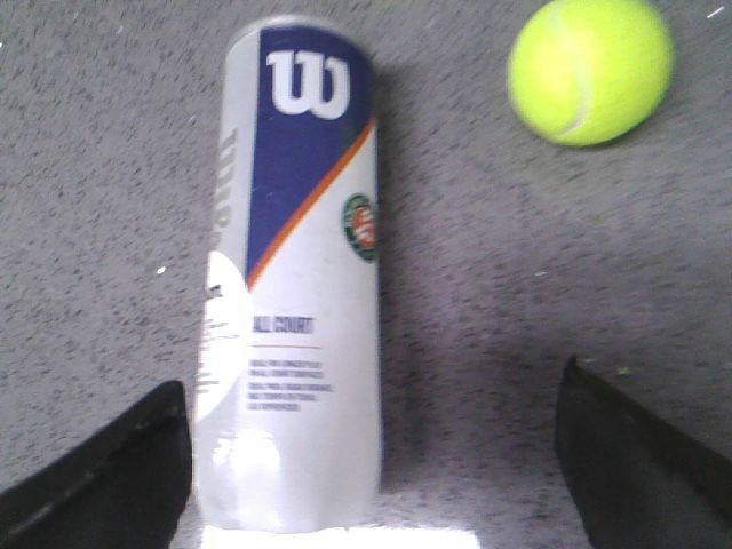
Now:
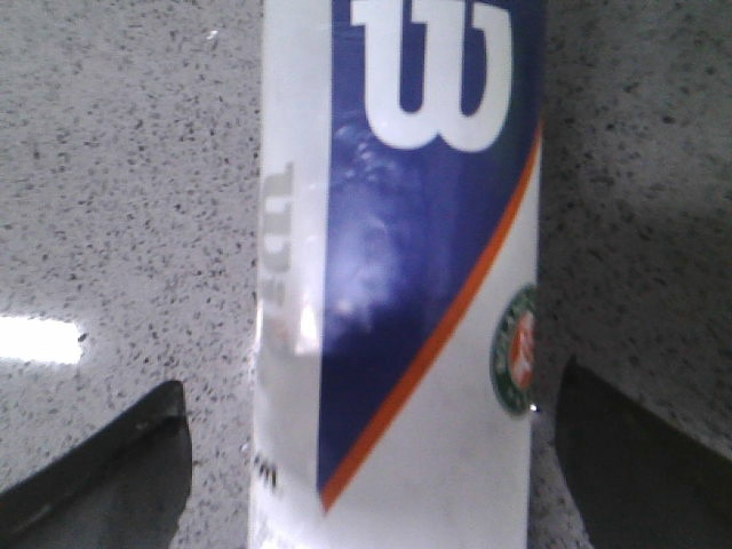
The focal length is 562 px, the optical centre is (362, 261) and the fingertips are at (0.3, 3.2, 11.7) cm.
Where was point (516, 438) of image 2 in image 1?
[360, 268]
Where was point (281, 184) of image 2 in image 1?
[230, 140]
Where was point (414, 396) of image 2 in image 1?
[297, 227]
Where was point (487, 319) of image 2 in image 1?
[338, 197]
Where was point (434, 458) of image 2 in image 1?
[309, 259]
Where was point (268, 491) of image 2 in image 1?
[214, 299]
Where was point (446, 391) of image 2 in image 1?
[315, 227]
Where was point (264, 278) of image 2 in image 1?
[218, 195]
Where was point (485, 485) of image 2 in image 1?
[340, 282]
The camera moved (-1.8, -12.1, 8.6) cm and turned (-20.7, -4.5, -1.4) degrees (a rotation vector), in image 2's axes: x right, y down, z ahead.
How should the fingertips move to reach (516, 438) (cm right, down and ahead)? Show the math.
Match in image 1: (360, 268)
Lens distortion: small
Without the rotation = (360, 268) rotated by (20.7, 4.5, 1.4) degrees = (408, 57)
Shift in y = 57 - 438 = -381 px
Pixels from centre = 57 - 261 = -204 px
Depth = (focal length * move down - pixels from centre * move ahead) / shift = (562 * (-12.1) - (-204) * 8.6) / (-381) = (-6800.2 - (-1754.4)) / (-381) = -5045.8 / (-381) = 13.2 cm
Right of the camera = (x - centre x) * depth / focal length = (516 - 362) * 13.2 / 562 = 3.6 cm
Down from the camera = (y - centre y) * depth / focal length = (438 - 261) * 13.2 / 562 = 4.2 cm
From the fingertips = (right, down, depth) - fingertips = (3.6, 4.2, 13.2) - (0.3, 3.2, 11.7) = (3.3, 1.0, 1.5) cm
Between the fingers? maybe
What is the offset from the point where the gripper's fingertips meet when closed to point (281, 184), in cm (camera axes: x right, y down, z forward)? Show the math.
Match in image 1: (230, 140)
Lens distortion: small
Without the rotation = (230, 140) rotated by (20.7, 4.5, 1.4) degrees = (265, -101)
Shift in y = -101 - 184 = -285 px
Pixels from centre = -101 - 261 = -362 px
Depth = (focal length * move down - pixels from centre * move ahead) / shift = (562 * (-12.1) - (-362) * 8.6) / (-285) = (-6800.2 - (-3113.2)) / (-285) = -3687 / (-285) = 12.9 cm
Right of the camera = (x - centre x) * depth / focal length = (281 - 362) * 12.9 / 562 = -1.9 cm
Down from the camera = (y - centre y) * depth / focal length = (184 - 261) * 12.9 / 562 = -1.8 cm
From the fingertips = (right, down, depth) - fingertips = (-1.9, -1.8, 12.9) - (0.3, 3.2, 11.7) = (-2.2, -5.0, 1.2) cm
Between the fingers? no
